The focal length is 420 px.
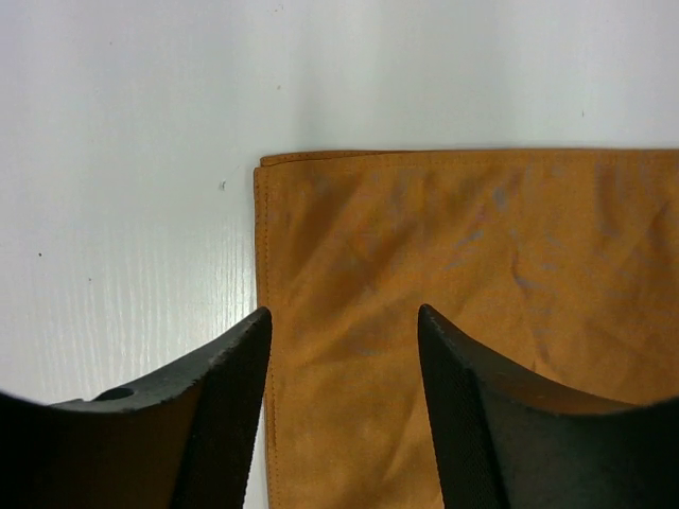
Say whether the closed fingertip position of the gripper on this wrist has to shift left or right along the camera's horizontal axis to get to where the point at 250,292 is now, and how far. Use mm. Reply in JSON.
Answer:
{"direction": "left", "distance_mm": 49}

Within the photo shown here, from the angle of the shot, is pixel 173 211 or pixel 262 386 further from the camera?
pixel 173 211

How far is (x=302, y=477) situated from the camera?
0.236 metres

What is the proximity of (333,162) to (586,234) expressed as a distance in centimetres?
14.2

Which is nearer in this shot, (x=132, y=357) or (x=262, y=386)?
(x=262, y=386)

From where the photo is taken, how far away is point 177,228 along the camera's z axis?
0.716ft

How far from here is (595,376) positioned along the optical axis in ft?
0.771

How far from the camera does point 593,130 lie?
217mm

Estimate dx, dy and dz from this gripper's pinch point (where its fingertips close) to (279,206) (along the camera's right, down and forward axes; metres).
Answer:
(-0.032, -0.045, 0.066)

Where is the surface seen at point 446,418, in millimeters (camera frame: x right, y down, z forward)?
(26, 41, 106)

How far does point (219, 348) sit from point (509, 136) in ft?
0.607

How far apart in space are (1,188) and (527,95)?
277 millimetres

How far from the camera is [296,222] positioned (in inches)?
8.54

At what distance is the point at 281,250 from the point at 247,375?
11.4cm

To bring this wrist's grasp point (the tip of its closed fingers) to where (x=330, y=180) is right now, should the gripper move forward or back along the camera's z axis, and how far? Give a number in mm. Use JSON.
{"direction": "forward", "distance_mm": 66}

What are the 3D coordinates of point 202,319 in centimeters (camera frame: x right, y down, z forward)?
(-7.8, 3.4, 22.5)

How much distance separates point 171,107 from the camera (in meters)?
0.211

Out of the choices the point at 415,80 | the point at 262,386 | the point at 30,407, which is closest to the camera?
the point at 30,407

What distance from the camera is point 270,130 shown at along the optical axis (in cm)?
21.3

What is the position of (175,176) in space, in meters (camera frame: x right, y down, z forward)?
(-0.088, -0.042, 0.215)

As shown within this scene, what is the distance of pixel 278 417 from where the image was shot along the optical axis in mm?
231

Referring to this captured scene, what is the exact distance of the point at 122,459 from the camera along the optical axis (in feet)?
0.178

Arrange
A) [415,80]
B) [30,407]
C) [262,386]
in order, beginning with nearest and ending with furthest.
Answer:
[30,407]
[262,386]
[415,80]

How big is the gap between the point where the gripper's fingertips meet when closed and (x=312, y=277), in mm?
74

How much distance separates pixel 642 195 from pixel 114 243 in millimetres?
284

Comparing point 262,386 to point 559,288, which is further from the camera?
point 559,288

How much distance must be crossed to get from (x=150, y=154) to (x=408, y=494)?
0.237 meters
